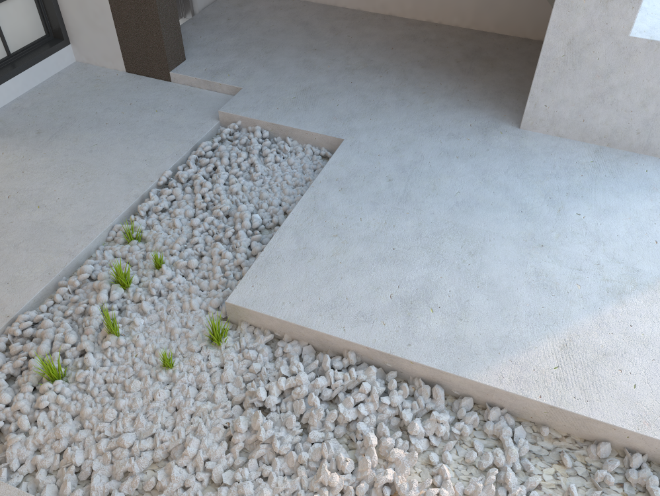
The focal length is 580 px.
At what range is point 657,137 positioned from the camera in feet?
9.18

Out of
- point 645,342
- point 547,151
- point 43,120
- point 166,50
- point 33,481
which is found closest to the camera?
point 33,481

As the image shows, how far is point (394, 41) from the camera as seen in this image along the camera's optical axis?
3811mm

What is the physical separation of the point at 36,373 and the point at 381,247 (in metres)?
1.32

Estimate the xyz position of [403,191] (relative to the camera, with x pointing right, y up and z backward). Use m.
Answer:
(0.33, 0.25, -2.62)

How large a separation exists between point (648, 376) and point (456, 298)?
2.20 ft

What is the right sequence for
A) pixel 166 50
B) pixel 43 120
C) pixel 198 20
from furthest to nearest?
1. pixel 198 20
2. pixel 166 50
3. pixel 43 120

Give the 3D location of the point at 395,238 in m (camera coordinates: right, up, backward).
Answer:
(0.26, 0.04, -2.37)

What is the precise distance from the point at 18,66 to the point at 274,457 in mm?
2727

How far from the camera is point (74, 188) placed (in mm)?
2701

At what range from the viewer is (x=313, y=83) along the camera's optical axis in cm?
337

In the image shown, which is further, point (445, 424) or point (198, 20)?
point (198, 20)

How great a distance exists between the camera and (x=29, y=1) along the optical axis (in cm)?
340

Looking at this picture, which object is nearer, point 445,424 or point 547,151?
point 445,424

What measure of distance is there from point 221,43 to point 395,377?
261 centimetres

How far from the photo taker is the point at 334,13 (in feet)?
13.6

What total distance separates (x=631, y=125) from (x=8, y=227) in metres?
2.84

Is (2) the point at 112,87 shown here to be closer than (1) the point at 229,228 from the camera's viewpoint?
No

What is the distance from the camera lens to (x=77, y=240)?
7.97ft

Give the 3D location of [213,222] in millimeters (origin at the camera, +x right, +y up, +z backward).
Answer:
(-505, 107, -2552)

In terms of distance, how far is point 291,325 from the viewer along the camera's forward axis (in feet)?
6.68

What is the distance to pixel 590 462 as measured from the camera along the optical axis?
1755mm

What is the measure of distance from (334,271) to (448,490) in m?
0.91
